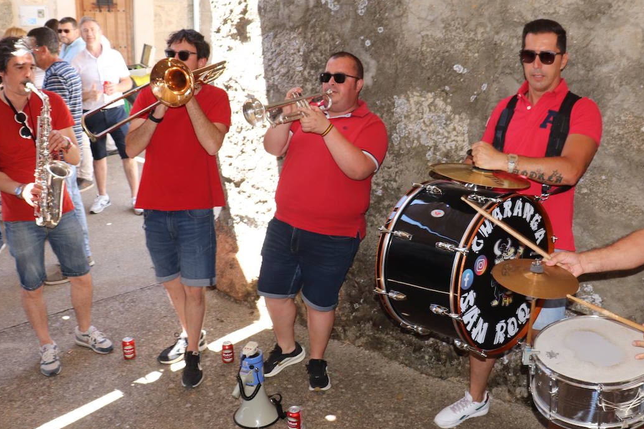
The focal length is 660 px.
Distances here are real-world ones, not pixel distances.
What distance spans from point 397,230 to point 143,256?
3.75 metres

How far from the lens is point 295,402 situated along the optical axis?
3.95m

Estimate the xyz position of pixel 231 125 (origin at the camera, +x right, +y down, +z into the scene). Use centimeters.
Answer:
(-66, -66, 490)

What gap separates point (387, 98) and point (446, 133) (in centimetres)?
46

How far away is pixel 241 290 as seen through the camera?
5.21 meters

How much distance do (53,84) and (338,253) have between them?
3575 millimetres

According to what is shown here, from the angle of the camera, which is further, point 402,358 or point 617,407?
point 402,358

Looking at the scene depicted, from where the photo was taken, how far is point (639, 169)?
10.5ft

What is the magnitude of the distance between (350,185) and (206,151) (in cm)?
88

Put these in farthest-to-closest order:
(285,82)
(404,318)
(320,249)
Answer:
(285,82), (320,249), (404,318)

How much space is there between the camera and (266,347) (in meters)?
4.61

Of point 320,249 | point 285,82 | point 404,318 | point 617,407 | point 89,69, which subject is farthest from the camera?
point 89,69

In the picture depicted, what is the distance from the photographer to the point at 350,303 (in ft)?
15.0

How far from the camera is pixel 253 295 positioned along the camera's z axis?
16.8 ft

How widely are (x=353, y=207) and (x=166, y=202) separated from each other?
3.62ft

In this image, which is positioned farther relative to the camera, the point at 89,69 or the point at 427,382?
the point at 89,69

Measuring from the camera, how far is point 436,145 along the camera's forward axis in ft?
12.9

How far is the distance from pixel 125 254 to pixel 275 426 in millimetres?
3130

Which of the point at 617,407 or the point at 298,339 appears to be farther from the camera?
the point at 298,339

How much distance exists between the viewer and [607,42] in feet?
10.4

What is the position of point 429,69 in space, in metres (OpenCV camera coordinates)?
(0.64, -0.86, 3.86)

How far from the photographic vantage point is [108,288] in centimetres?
559

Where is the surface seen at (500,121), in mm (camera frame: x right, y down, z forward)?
(914, -475, 3317)
